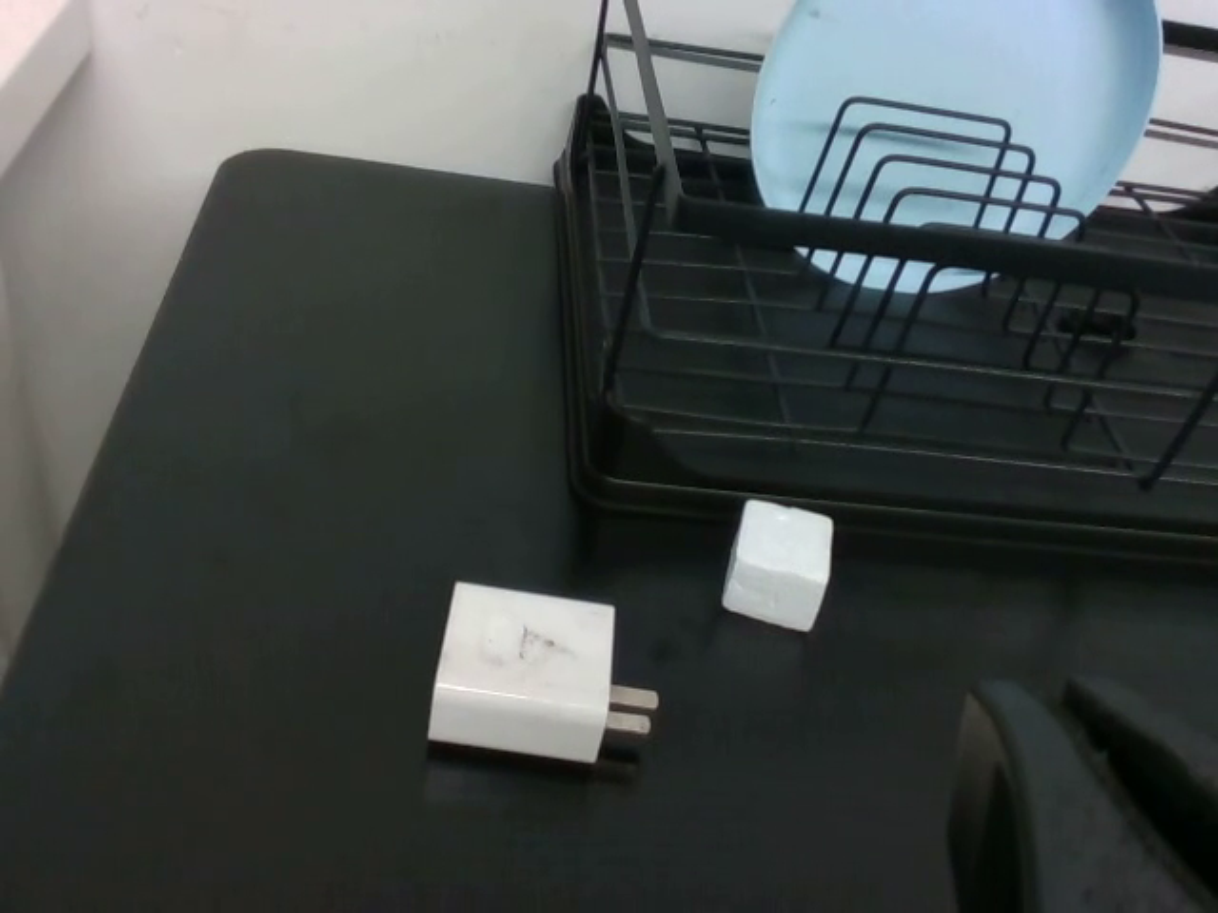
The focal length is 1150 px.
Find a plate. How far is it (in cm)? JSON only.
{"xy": [960, 128], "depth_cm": 63.8}
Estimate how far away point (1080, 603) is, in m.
0.48
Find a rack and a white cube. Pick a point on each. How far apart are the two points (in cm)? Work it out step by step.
Rack: at (762, 379), depth: about 54.0 cm
White cube: at (777, 562), depth: about 44.3 cm
Difference across the image: about 7.9 cm
Depth difference = 54.0 - 44.3 = 9.7 cm
Total distance = sqrt(difference across the image^2 + depth difference^2) = sqrt(7.9^2 + 9.7^2) = 12.5 cm
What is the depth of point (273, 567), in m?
0.43
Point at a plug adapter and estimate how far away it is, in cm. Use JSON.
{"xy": [526, 672], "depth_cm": 37.3}
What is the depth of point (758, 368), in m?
0.56
